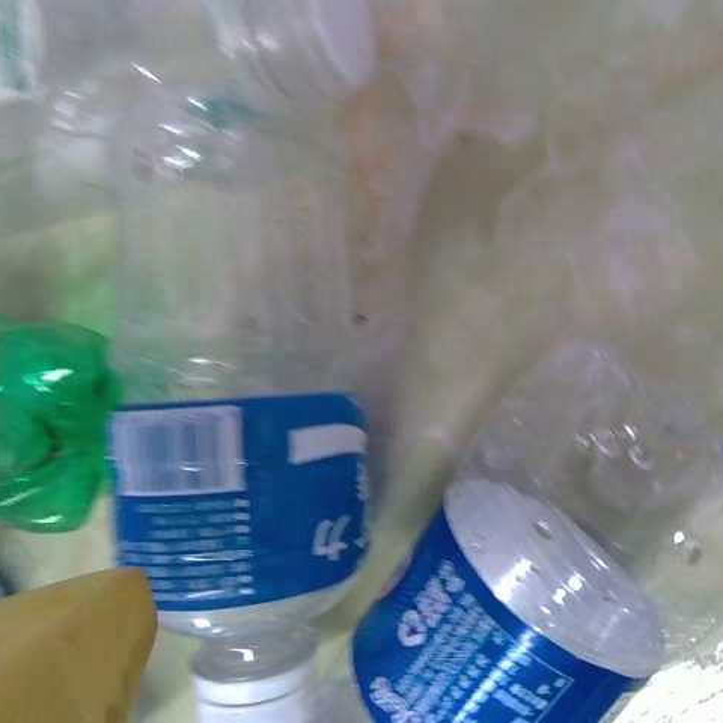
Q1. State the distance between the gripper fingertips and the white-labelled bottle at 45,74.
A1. around 6.3 inches

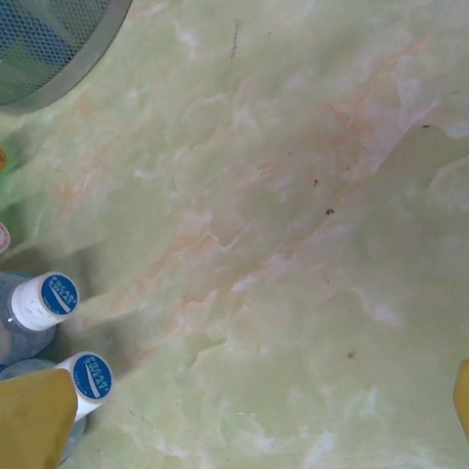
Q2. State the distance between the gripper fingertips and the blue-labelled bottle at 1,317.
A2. around 7.6 inches

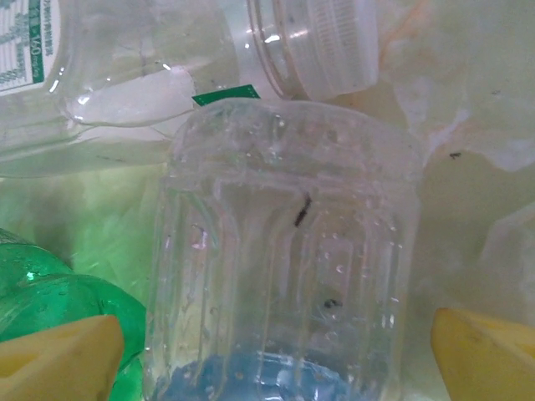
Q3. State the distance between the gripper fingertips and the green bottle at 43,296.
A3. around 3.0 inches

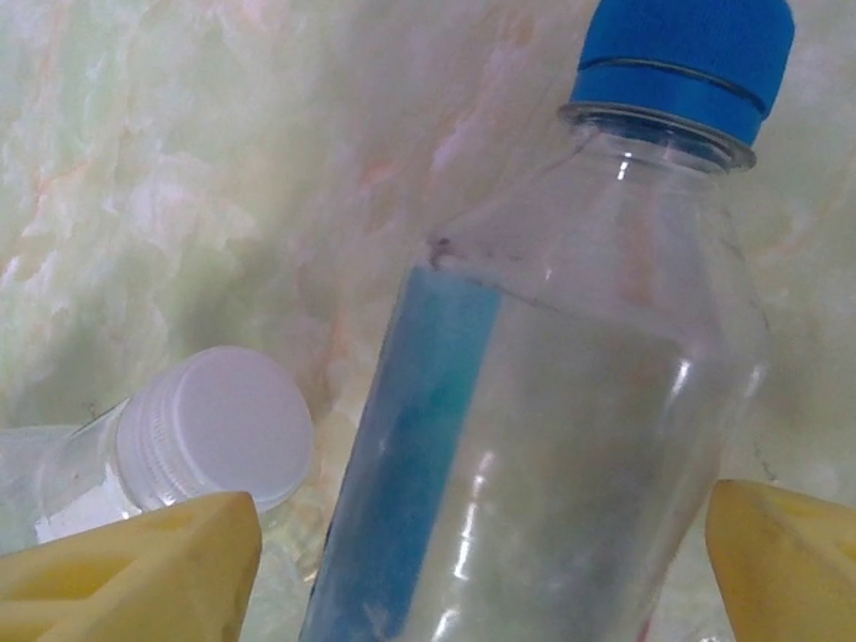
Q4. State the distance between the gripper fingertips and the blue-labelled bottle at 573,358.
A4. around 1.5 inches

